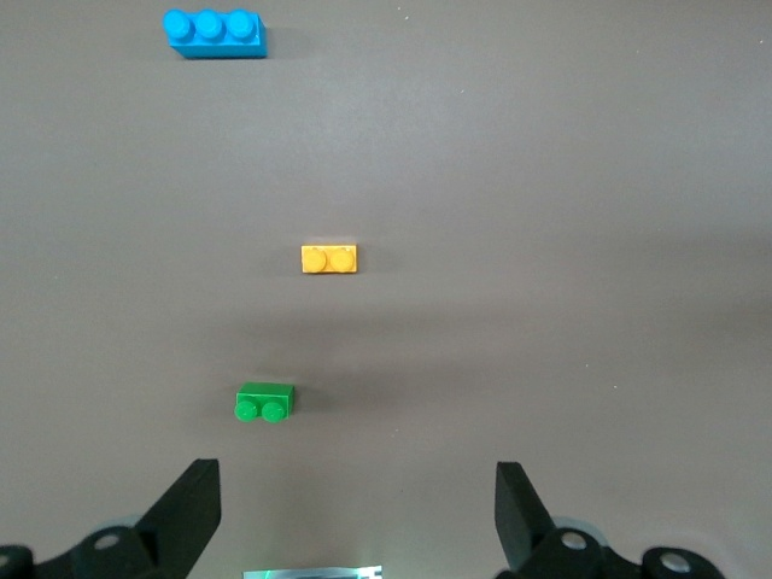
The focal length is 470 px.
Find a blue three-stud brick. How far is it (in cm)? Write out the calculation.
Location: (208, 33)
Edge pixels: (167, 33), (264, 33)
Size in the image = 264 - 167 = 97 px
Actual size ≈ 9.8 cm
Distance from the camera = focal length · actual size / size in the image = 470 · 9.8 / 97 = 47.5 cm
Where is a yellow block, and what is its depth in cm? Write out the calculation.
Location: (317, 258)
Edge pixels: (302, 259), (356, 259)
Size in the image = 356 - 302 = 54 px
Actual size ≈ 6.1 cm
Distance from the camera = focal length · actual size / size in the image = 470 · 6.1 / 54 = 53.1 cm
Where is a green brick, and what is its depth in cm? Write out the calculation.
Location: (258, 398)
Edge pixels: (237, 401), (292, 403)
Size in the image = √((292 - 237)² + (403 - 401)²) = 55 px
Actual size ≈ 6.6 cm
Distance from the camera = focal length · actual size / size in the image = 470 · 6.6 / 55 = 56.4 cm
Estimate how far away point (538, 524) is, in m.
0.114
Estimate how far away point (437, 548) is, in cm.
66.5
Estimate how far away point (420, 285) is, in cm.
59.0
